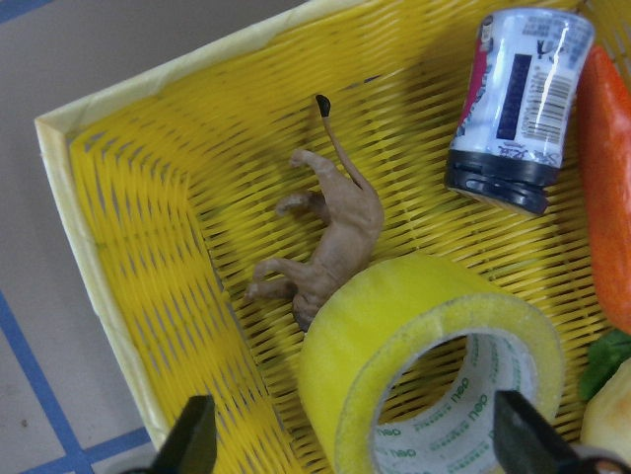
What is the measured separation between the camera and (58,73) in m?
0.234

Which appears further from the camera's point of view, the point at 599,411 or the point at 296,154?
the point at 599,411

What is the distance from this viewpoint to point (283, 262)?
220mm

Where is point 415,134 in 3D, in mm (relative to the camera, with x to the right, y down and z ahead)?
(49, -51, 236)

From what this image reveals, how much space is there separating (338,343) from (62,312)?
0.538 ft

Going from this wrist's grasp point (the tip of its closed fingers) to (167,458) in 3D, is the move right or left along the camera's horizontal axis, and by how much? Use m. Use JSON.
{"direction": "left", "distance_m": 0.048}

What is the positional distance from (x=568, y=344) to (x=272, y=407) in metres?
0.168

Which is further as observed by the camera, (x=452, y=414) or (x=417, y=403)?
(x=417, y=403)

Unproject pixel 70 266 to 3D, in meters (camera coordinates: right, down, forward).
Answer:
(-0.137, 0.018, 0.248)

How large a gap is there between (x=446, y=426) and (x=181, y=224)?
0.554ft

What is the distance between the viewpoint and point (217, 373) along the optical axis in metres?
0.226

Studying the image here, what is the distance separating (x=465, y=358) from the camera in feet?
0.803

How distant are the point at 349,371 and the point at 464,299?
0.169 ft

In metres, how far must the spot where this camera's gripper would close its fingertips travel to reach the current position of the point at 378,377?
0.015

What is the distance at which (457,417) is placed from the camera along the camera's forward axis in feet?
0.759

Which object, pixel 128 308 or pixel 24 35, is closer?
pixel 128 308

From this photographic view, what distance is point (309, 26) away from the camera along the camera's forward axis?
0.588 ft

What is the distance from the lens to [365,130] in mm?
234

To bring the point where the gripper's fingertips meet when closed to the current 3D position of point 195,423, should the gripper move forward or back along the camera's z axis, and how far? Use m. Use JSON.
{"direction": "back", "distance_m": 0.035}

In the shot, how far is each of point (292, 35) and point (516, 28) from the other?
0.092m

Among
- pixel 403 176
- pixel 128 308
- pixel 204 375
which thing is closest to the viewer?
pixel 128 308

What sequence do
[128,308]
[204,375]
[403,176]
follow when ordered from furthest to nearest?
[403,176] > [204,375] > [128,308]

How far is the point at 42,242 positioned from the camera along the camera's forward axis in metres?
0.246

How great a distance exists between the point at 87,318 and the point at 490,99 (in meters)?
0.235

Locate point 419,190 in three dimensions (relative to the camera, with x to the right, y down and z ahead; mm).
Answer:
(51, -23, 239)

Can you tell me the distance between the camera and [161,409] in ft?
0.629

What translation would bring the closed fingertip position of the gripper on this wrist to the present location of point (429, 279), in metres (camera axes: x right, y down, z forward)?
(0.034, -0.041, 0.029)
